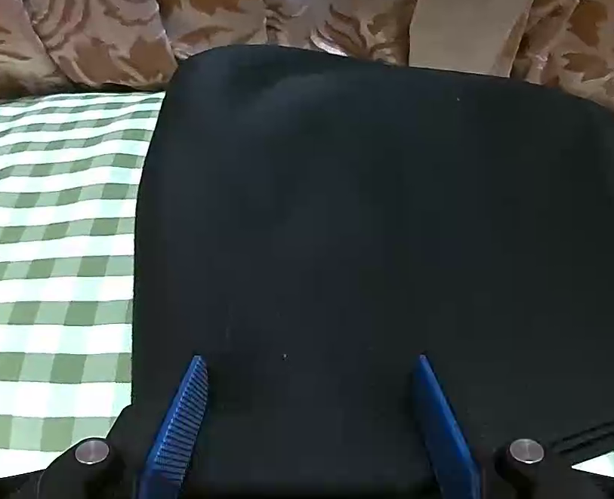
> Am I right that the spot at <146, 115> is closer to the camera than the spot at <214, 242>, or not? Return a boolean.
false
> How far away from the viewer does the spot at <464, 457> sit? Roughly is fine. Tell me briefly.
Depth: 0.08 m.
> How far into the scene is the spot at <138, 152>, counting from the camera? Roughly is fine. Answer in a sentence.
The depth is 0.28 m.
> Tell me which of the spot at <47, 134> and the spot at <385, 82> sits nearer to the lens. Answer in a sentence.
The closer one is the spot at <385, 82>.
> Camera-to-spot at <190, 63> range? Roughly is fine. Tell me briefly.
0.23 m.
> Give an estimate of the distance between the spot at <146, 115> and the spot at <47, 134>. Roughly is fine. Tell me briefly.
About 0.08 m apart.
